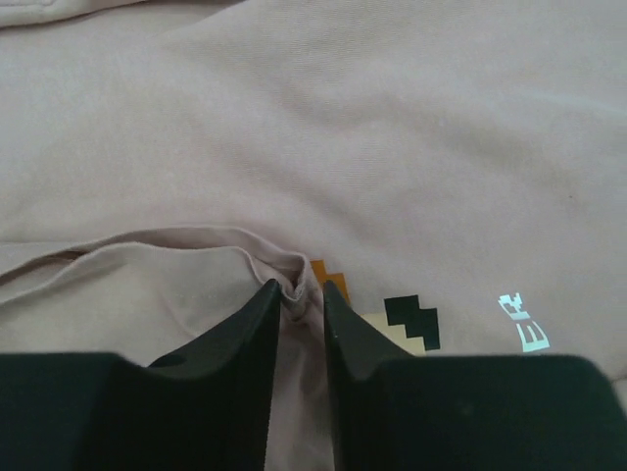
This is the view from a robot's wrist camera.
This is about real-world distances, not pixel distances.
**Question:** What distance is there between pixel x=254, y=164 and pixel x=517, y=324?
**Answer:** I get 13.7 centimeters.

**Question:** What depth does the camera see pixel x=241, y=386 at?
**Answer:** I'd estimate 8.2 centimeters.

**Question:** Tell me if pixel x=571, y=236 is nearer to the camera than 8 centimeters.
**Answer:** no

